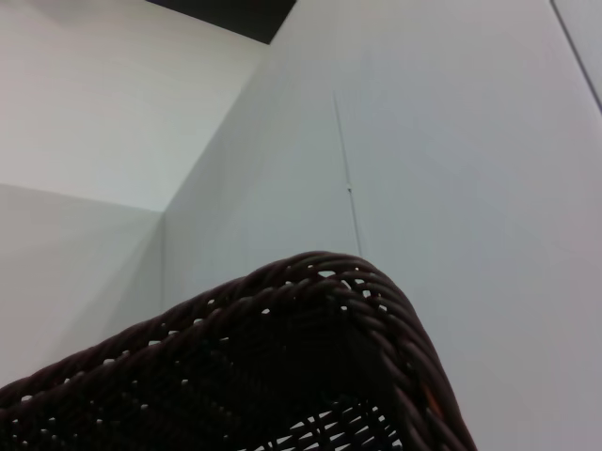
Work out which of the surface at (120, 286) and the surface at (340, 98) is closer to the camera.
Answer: surface at (340, 98)
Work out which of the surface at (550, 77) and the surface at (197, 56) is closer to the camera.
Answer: surface at (550, 77)
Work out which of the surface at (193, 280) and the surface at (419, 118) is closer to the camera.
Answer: surface at (419, 118)
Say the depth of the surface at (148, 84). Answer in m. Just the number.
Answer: 1.61
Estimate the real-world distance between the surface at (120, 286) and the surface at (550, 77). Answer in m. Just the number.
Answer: 1.01
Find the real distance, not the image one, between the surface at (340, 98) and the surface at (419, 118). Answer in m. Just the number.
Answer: 0.22
